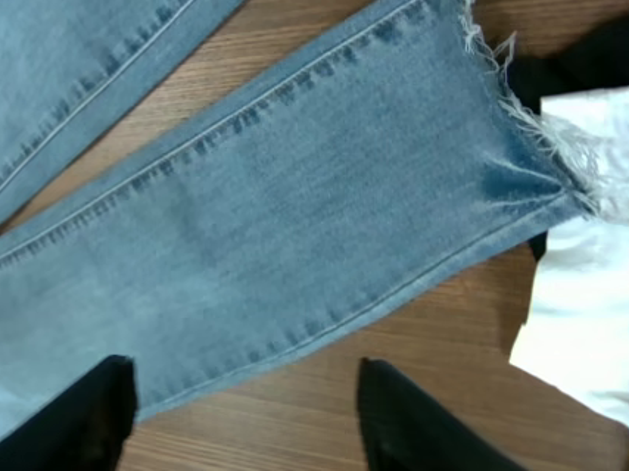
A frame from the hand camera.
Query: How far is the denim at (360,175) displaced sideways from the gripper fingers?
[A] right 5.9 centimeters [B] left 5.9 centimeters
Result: A
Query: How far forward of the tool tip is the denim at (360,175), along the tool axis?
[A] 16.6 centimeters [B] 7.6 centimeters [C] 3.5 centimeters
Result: A
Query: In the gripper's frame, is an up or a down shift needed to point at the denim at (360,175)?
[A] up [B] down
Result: B
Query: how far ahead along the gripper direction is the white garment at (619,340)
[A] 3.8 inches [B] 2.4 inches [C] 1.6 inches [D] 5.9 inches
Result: A
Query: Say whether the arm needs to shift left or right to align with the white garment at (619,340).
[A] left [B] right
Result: B
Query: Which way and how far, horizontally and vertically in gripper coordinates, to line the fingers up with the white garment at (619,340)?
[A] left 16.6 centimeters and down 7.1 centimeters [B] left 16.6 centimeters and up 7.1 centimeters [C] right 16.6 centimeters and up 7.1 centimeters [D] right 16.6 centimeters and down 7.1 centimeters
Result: D
